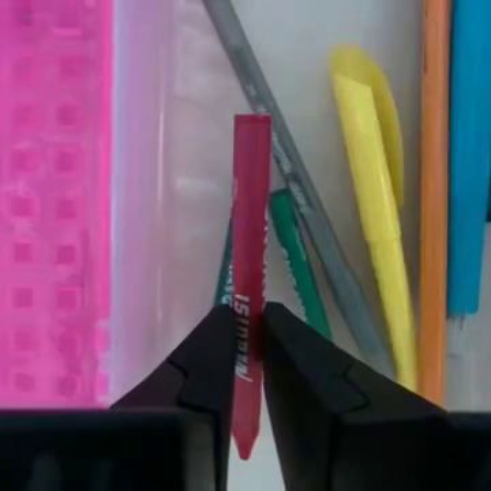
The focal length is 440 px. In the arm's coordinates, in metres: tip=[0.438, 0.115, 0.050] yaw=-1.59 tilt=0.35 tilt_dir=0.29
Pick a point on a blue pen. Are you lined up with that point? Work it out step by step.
Blue pen: at (471, 150)
Spot straight below the gripper: (254, 301)
Offset right in the picture: about 0.067 m
Offset up in the picture: about 0.049 m
Picture right, in the arm's axes = (cos(yaw), sin(yaw)) = (cos(-1.59), sin(-1.59)) = (-0.019, -1.000)
Picture up, in the arm's axes = (-sin(yaw), cos(yaw)) = (1.000, -0.019)
Move = offset right * picture right + offset up * picture up = 0.067 * (-0.019, -1.000) + 0.049 * (1.000, -0.019) = (0.048, -0.068) m
New position = tip + move = (0.438, 0.115) + (0.048, -0.068) = (0.486, 0.047) m
Distance to move = sqrt(0.048^2 + (-0.068)^2) = 0.083 m
Lined up (within 0.02 m)? 0.083 >= 0.02, so no
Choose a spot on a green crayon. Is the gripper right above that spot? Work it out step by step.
Green crayon: at (296, 266)
Spot straight below the gripper: (254, 301)
Offset right in the picture: about 0.014 m
Offset up in the picture: about 0.013 m
Picture right, in the arm's axes = (cos(yaw), sin(yaw)) = (cos(-1.59), sin(-1.59)) = (-0.019, -1.000)
Picture up, in the arm's axes = (-sin(yaw), cos(yaw)) = (1.000, -0.019)
Move = offset right * picture right + offset up * picture up = 0.014 * (-0.019, -1.000) + 0.013 * (1.000, -0.019) = (0.013, -0.014) m
New position = tip + move = (0.438, 0.115) + (0.013, -0.014) = (0.451, 0.101) m
Distance to move = sqrt(0.013^2 + (-0.014)^2) = 0.019 m
Lined up (within 0.02 m)? 0.019 < 0.02, so yes
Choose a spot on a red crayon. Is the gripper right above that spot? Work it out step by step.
Red crayon: at (247, 273)
Spot straight below the gripper: (254, 301)
Offset right in the picture: about 0.000 m
Offset up in the picture: about 0.014 m
Picture right, in the arm's axes = (cos(yaw), sin(yaw)) = (cos(-1.59), sin(-1.59)) = (-0.019, -1.000)
Picture up, in the arm's axes = (-sin(yaw), cos(yaw)) = (1.000, -0.019)
Move = offset right * picture right + offset up * picture up = 0.000 * (-0.019, -1.000) + 0.014 * (1.000, -0.019) = (0.014, 0.000) m
New position = tip + move = (0.438, 0.115) + (0.014, 0.000) = (0.452, 0.115) m
Distance to move = sqrt(0.014^2 + 0.000^2) = 0.014 m
Lined up (within 0.02 m)? 0.014 < 0.02, so yes
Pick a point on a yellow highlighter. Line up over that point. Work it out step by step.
Yellow highlighter: at (375, 259)
Spot straight below the gripper: (254, 301)
Offset right in the picture: about 0.040 m
Offset up in the picture: about 0.016 m
Picture right, in the arm's axes = (cos(yaw), sin(yaw)) = (cos(-1.59), sin(-1.59)) = (-0.019, -1.000)
Picture up, in the arm's axes = (-sin(yaw), cos(yaw)) = (1.000, -0.019)
Move = offset right * picture right + offset up * picture up = 0.040 * (-0.019, -1.000) + 0.016 * (1.000, -0.019) = (0.015, -0.040) m
New position = tip + move = (0.438, 0.115) + (0.015, -0.040) = (0.453, 0.075) m
Distance to move = sqrt(0.015^2 + (-0.040)^2) = 0.043 m
Lined up before moving (within 0.02 m)? 0.043 >= 0.02, so no
